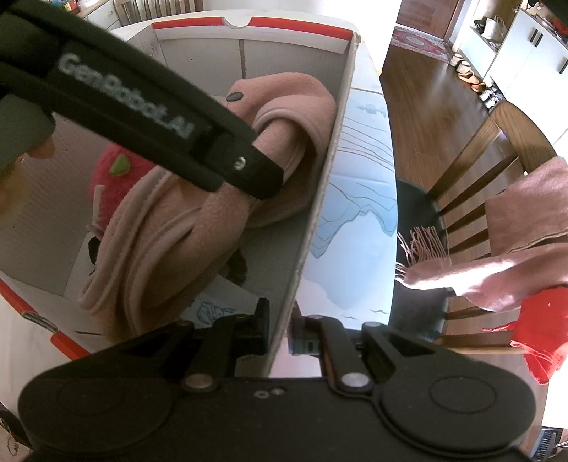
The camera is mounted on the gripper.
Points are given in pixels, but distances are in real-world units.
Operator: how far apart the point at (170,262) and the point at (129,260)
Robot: 0.8 in
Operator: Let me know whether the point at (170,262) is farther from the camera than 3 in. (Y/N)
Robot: Y
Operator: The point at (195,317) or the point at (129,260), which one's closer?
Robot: The point at (129,260)
